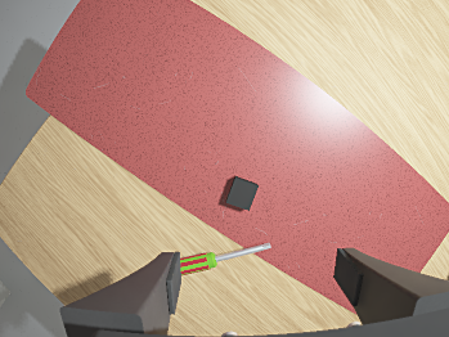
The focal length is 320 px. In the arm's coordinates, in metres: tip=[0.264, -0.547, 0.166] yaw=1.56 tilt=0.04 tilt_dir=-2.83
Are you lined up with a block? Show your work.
Block: pixel (242, 193)
Going straight down, the gripper lands at: (238, 182)
Gap right in the image ≈ 0.005 m
Gap up in the image ≈ -0.013 m
Image right, in the arm's axes = (cos(yaw), sin(yaw)) = (cos(1.56), sin(1.56)) = (0.011, 1.000)
Image up, in the arm's axes = (-sin(yaw), cos(yaw)) = (-1.000, 0.011)
Move = gap right × image right + gap up × image up = 0.005 × (0.011, 1.000) + (-0.013) × (-1.000, 0.011) = (0.013, 0.005) m
New position = tip + move = (0.264, -0.547) + (0.013, 0.005) = (0.277, -0.542) m
Distance to move = √(0.013² + 0.005²) = 0.014 m
Lined up (within 0.02 m)? 0.014 < 0.02, so yes
